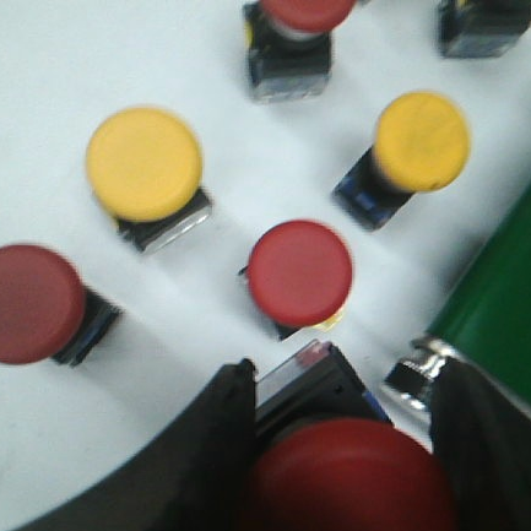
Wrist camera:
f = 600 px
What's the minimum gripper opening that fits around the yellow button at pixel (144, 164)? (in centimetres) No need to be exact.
4
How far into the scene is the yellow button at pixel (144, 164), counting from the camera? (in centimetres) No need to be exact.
21
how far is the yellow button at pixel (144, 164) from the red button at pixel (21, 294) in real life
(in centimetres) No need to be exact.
6
